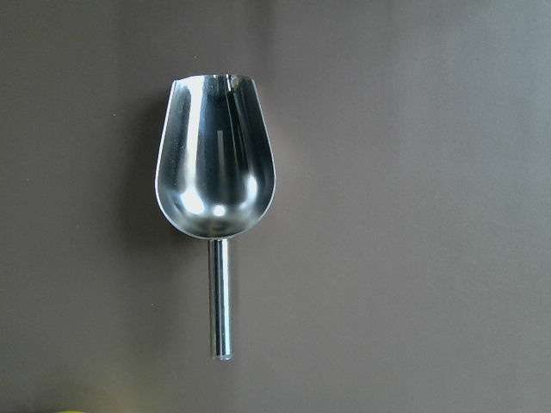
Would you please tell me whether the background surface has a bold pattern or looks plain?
The background surface looks plain, with no bold pattern.
Tell me how far into the scene the point at (400, 88) sits, measured from the camera. Give it in cm.
Approximately 35.2cm.
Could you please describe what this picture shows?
The picture shows an empty, shiny metal scoop with its handle pointing toward the bottom of the image, on a grey-brown surface, with a small bit of something yellow at the bottom-left edge.
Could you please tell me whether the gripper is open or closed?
I can't tell, because the gripper's fingers aren't clearly visible in the photo.
